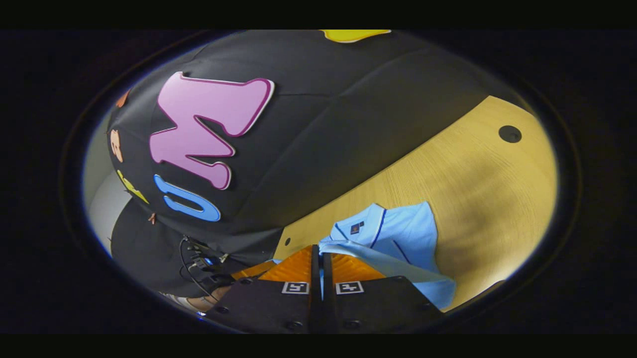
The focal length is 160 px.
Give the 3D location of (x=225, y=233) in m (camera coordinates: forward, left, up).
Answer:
(0.591, 0.422, -0.257)

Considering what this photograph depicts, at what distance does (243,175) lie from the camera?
0.374 meters

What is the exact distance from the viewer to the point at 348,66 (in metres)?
0.184

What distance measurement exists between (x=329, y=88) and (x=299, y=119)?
83mm

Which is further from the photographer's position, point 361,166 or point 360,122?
point 361,166

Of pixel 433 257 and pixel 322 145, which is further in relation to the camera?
pixel 322 145

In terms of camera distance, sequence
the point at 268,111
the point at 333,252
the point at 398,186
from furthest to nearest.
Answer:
the point at 398,186 → the point at 268,111 → the point at 333,252

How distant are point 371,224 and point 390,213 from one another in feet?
0.179

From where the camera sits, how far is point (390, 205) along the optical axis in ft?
1.039

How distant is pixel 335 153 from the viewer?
1.086 feet

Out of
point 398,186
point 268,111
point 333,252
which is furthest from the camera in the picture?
point 398,186

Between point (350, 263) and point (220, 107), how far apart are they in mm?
335

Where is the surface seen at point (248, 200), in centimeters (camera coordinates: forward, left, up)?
(45.8, 22.1, -6.2)

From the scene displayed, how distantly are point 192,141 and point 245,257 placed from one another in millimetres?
714

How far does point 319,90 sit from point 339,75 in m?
0.045

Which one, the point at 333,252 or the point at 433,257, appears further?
the point at 433,257

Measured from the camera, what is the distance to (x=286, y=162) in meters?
0.349

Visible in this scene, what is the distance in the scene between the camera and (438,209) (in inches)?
8.19

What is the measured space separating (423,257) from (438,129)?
30.2 cm

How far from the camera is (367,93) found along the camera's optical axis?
0.221 meters

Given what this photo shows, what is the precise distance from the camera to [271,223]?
22.66 inches

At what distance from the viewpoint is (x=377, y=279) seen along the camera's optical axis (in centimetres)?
6.7

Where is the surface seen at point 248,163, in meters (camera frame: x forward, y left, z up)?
(0.345, 0.167, 0.052)
